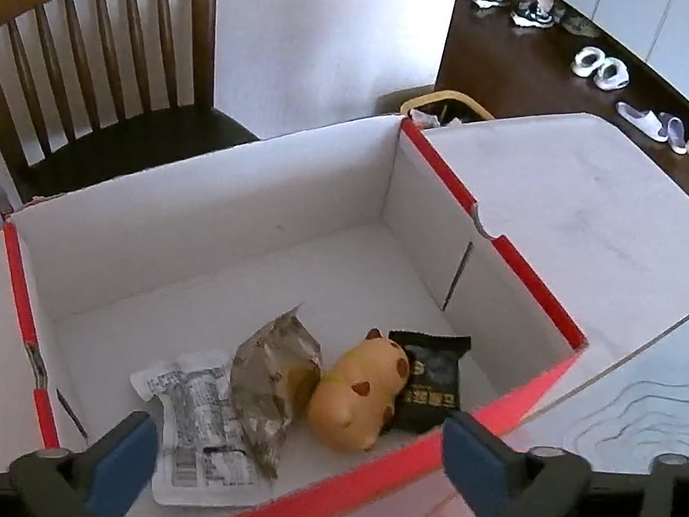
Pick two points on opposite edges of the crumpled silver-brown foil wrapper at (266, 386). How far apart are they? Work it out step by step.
Physical span ≈ 5.2 cm
Edges: (229, 370), (307, 405)
Span in the image = √((307 − 229)² + (405 − 370)²) = 85 px
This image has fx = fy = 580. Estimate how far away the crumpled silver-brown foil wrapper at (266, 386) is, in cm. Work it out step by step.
Depth = focal length × physical span ÷ span in the image = 580 × 5.2 ÷ 85 = 35.5 cm
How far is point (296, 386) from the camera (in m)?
0.335
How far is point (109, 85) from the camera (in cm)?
98.0
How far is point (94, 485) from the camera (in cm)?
9.7
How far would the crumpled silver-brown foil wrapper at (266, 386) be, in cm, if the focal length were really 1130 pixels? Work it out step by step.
Depth = focal length × physical span ÷ span in the image = 1130 × 5.2 ÷ 85 = 69.1 cm
